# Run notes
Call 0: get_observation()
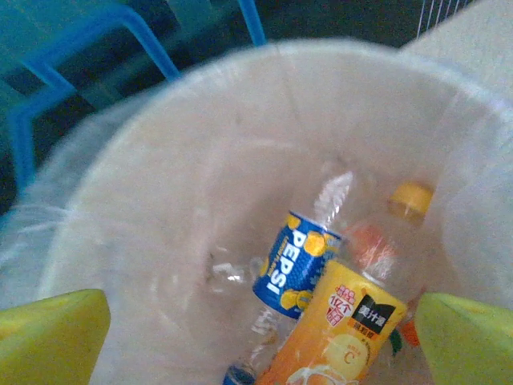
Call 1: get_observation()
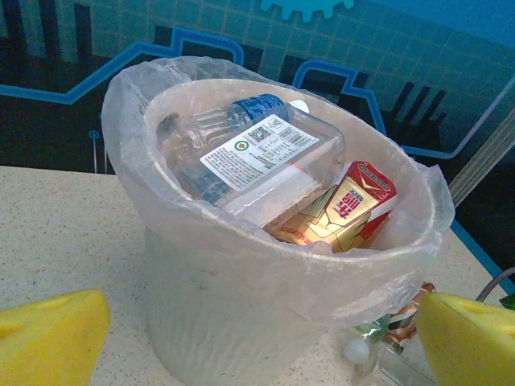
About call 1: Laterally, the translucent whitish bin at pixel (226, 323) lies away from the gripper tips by 3 cm left.
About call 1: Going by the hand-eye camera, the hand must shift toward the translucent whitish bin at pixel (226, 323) down.
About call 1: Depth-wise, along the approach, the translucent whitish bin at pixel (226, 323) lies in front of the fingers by 11 cm.
